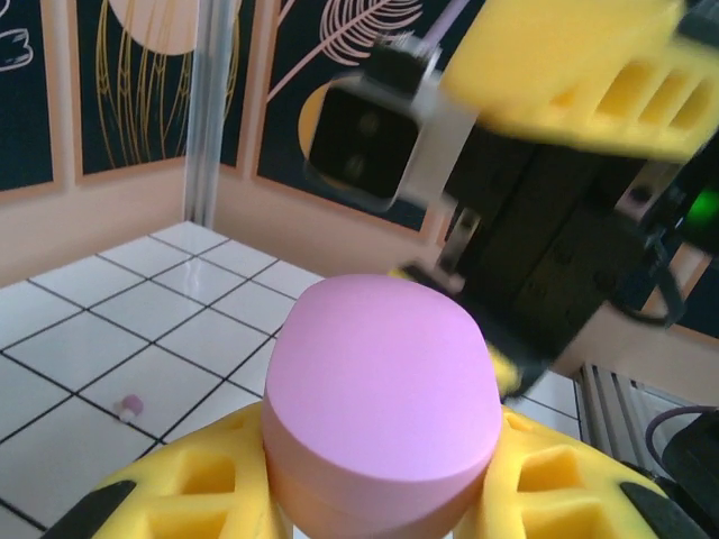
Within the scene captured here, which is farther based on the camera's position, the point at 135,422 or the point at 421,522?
the point at 135,422

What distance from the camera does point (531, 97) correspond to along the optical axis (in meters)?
0.07

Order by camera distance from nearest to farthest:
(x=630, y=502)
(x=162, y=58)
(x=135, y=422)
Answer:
(x=630, y=502)
(x=135, y=422)
(x=162, y=58)

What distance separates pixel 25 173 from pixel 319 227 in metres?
0.42

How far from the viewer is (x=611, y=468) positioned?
65mm

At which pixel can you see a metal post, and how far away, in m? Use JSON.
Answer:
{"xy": [212, 112], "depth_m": 0.756}

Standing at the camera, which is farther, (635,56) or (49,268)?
(49,268)

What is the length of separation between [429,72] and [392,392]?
0.15m

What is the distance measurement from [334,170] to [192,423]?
0.34m

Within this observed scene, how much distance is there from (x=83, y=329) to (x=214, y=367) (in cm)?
15.5

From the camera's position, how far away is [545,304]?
153 mm

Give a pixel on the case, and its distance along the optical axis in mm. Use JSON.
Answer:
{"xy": [381, 392], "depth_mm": 65}

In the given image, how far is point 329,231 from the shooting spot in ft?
2.56

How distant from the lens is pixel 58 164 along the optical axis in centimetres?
55.6

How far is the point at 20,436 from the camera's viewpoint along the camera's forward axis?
371 mm

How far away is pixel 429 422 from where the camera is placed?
6.3cm

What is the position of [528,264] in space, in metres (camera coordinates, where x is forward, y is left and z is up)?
(0.157, -0.061, 0.003)

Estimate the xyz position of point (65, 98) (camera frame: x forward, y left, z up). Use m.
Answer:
(0.533, 0.354, 0.211)

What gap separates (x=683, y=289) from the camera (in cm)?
62.2
